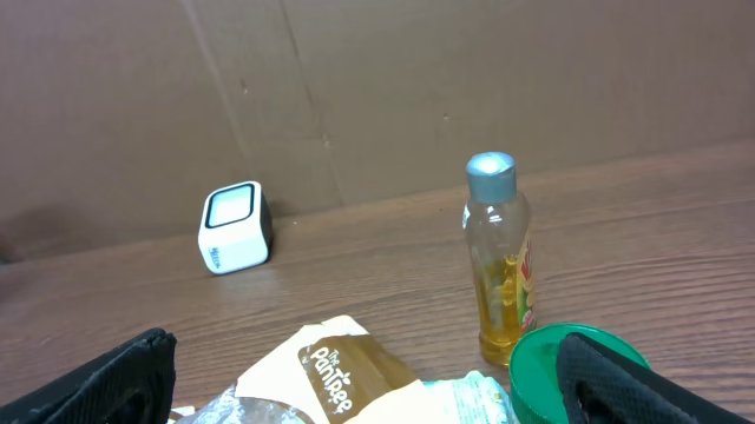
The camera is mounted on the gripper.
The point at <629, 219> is 0.0cm above the table.
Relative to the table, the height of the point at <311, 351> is 5.1cm.
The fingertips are 18.4cm off the table.
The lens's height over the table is 25.5cm.
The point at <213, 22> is 32.0cm above the table.
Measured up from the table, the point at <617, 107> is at 7.8cm.
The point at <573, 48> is 16.9cm above the table.
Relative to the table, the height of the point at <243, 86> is 22.4cm.
